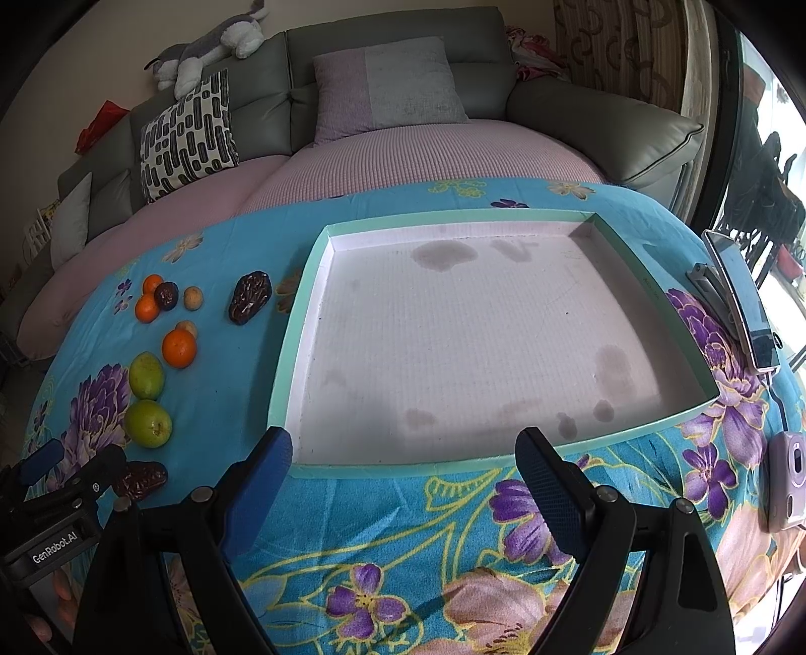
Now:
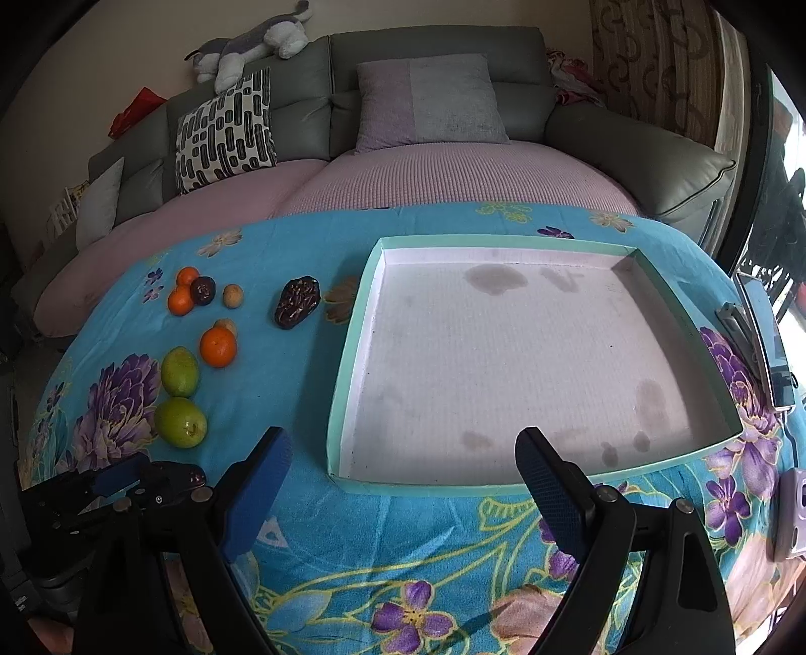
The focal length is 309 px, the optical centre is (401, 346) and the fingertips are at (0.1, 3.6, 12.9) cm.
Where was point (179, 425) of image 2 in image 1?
[145, 425]
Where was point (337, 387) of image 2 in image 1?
[277, 376]
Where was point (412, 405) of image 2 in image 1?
[355, 387]
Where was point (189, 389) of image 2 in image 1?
[155, 391]
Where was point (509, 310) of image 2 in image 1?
[456, 284]
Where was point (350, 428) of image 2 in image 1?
[296, 414]
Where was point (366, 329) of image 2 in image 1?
[311, 317]
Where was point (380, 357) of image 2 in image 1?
[325, 343]
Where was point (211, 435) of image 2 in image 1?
[176, 432]
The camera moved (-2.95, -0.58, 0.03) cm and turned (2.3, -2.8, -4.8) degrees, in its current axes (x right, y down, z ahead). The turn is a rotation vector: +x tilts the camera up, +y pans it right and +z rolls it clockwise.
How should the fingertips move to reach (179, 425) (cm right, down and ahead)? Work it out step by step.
Match in image 1: (145, 425)
Lens distortion: too large to triangulate
Depth: about 17.5 cm
Right of the camera: about -16.0 cm
Down from the camera: about 5.6 cm
Offset = (right, down, depth) - fingertips = (-16.0, 5.6, 17.5) - (0.1, 3.6, 12.9) = (-16.1, 2.0, 4.6) cm
Is that point where the fingertips would close? no
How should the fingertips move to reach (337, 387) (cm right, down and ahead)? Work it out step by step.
Match in image 1: (277, 376)
Lens distortion: too large to triangulate
Depth: about 17.7 cm
Right of the camera = (x - centre x) * depth / focal length = (337 - 401) * 17.7 / 309 = -3.7 cm
Down from the camera = (y - centre y) * depth / focal length = (387 - 346) * 17.7 / 309 = 2.3 cm
Offset = (right, down, depth) - fingertips = (-3.7, 2.3, 17.7) - (0.1, 3.6, 12.9) = (-3.8, -1.3, 4.8) cm
Is that point where the fingertips would close? no
